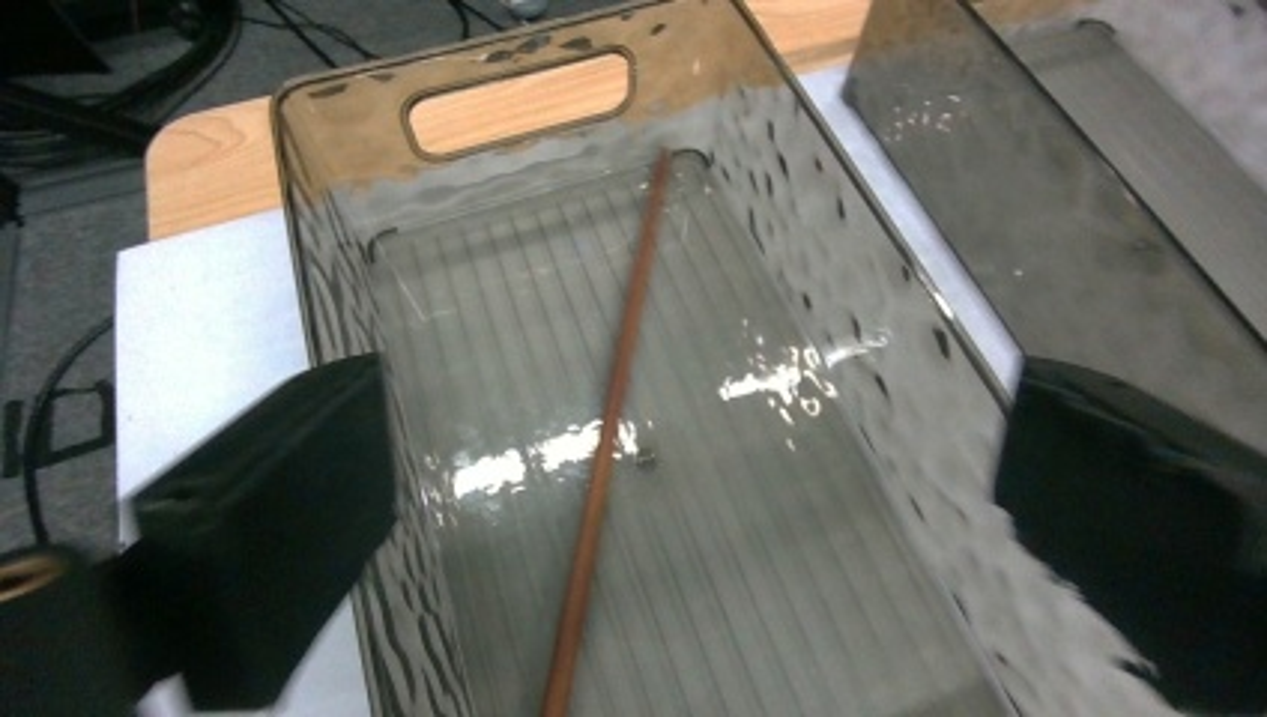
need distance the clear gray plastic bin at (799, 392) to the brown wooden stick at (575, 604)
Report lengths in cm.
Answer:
10.6 centimeters
